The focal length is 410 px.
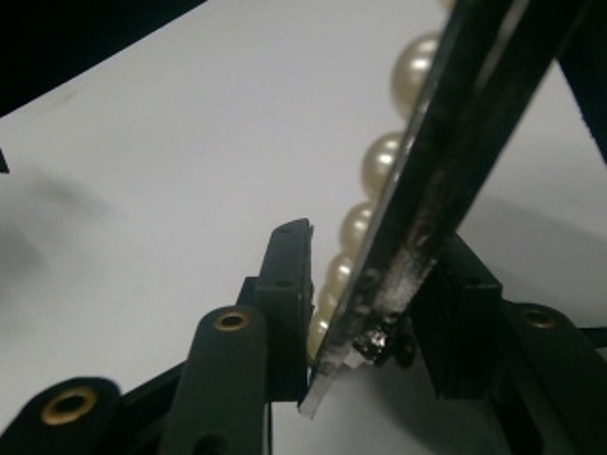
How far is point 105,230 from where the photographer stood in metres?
0.231

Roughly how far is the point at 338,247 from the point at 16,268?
0.178 metres

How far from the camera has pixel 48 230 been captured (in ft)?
0.804

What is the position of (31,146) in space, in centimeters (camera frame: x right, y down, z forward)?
(-20.7, -6.2, 32.4)

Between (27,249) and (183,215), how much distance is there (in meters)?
0.094

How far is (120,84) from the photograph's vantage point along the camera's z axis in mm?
364

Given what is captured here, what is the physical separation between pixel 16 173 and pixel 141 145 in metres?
0.097

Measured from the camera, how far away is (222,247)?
198 mm

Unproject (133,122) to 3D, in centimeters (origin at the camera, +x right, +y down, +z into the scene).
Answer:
(-12.4, -7.7, 30.9)

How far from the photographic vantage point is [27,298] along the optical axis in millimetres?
210

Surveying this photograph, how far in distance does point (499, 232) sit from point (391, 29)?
211 millimetres

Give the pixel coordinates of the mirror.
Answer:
(441, 162)

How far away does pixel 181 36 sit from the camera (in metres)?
0.409

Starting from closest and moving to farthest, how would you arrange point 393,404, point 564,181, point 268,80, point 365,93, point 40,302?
point 393,404, point 564,181, point 40,302, point 365,93, point 268,80

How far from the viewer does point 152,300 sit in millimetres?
187

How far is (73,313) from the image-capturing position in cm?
19.4

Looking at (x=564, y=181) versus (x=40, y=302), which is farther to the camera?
(x=40, y=302)

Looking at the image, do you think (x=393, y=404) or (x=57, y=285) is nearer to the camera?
(x=393, y=404)
